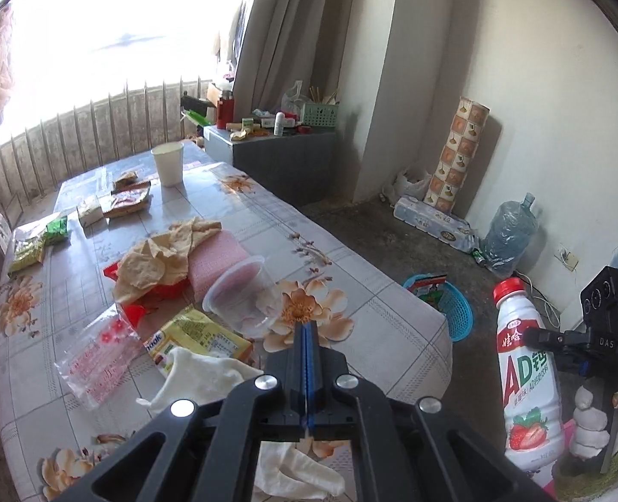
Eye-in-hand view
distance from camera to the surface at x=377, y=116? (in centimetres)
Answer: I'd estimate 119.2 centimetres.
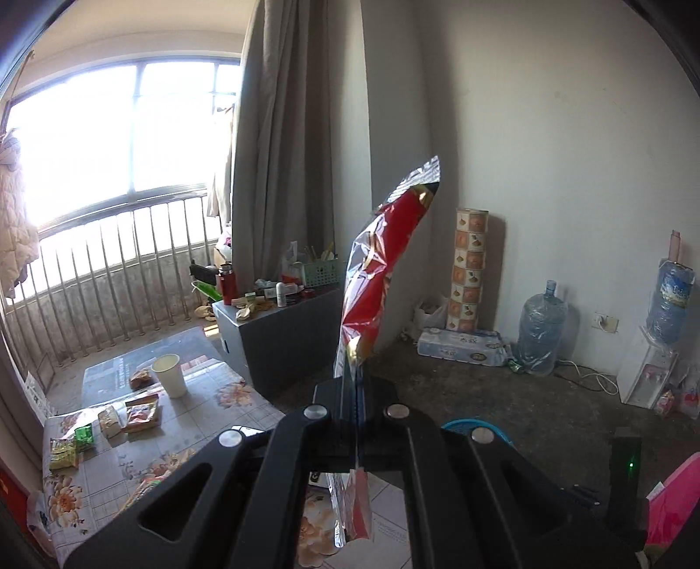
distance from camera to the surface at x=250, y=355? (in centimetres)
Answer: I'd estimate 103.9 centimetres.
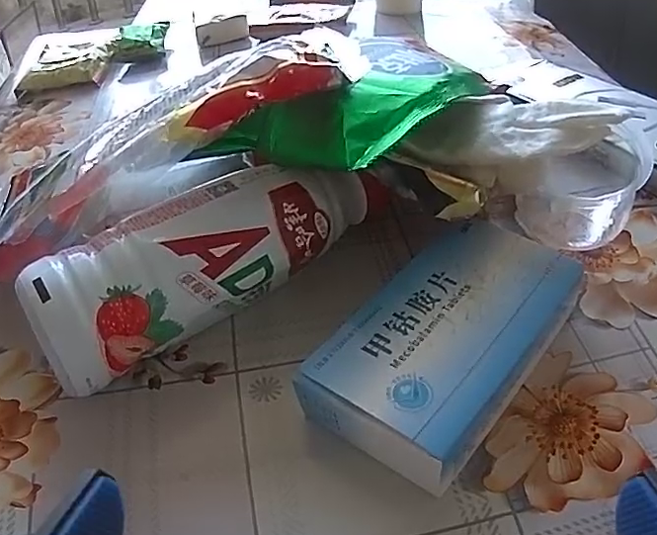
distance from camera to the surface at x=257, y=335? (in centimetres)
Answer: I'd estimate 29.8 centimetres.
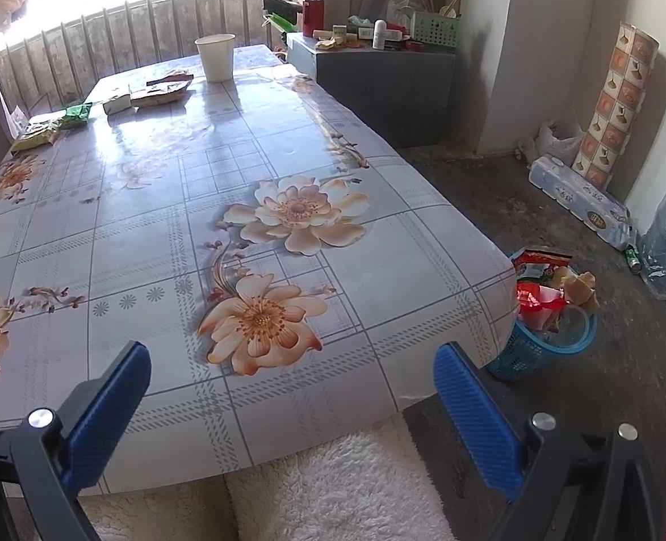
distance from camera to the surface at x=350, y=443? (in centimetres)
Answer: I'd estimate 20.8 centimetres.
